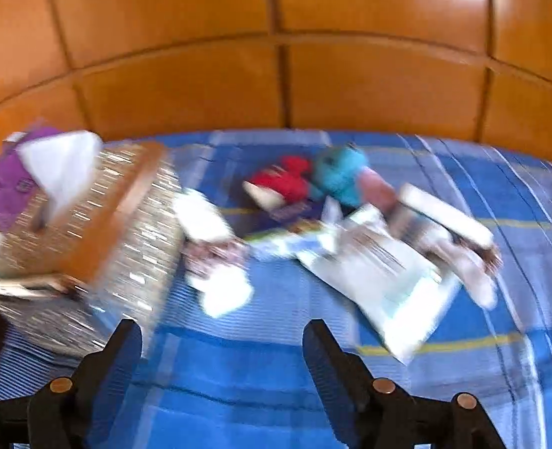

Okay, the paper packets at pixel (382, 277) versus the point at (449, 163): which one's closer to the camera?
The paper packets at pixel (382, 277).
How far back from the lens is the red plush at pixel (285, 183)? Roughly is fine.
31cm.
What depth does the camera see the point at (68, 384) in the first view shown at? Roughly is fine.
6cm.
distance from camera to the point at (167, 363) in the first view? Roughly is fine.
19cm.
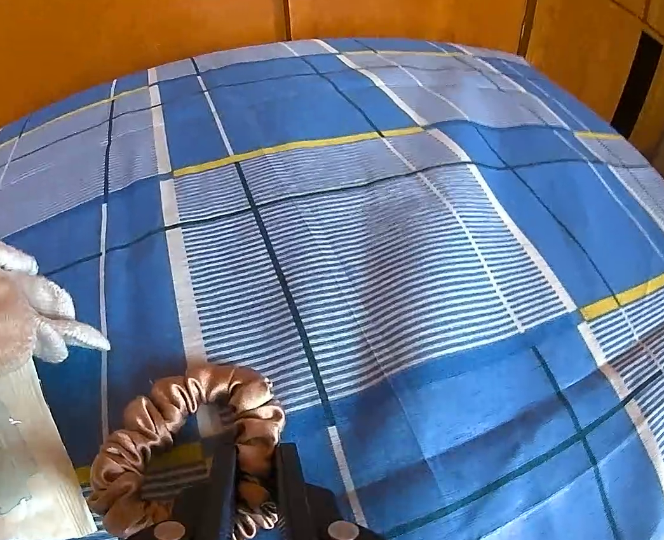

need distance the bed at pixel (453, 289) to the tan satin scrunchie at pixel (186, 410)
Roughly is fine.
12cm.
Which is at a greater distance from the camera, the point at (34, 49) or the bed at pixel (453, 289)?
The point at (34, 49).
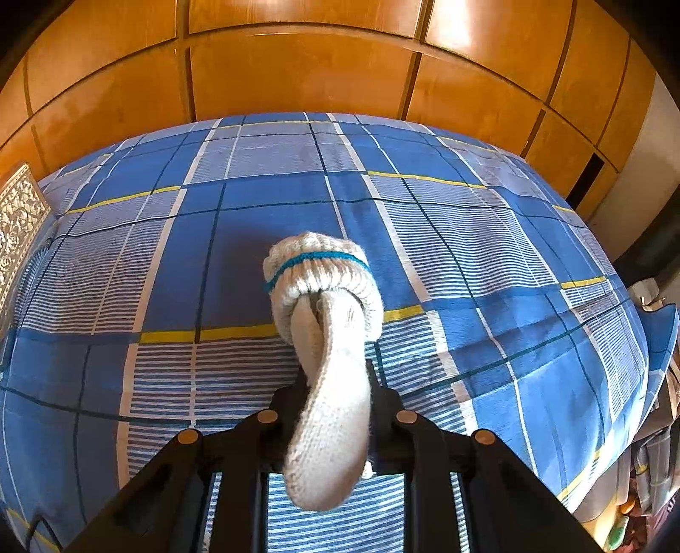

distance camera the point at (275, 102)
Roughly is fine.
34cm.
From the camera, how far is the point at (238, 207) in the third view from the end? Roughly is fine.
33cm.
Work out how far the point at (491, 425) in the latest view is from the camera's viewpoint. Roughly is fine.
11cm.
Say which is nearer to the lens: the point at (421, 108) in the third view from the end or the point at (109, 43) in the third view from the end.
The point at (109, 43) in the third view from the end.
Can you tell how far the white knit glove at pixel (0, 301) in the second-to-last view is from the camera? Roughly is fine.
10cm.
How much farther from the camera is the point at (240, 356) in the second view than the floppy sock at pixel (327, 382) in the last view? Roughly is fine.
6cm.
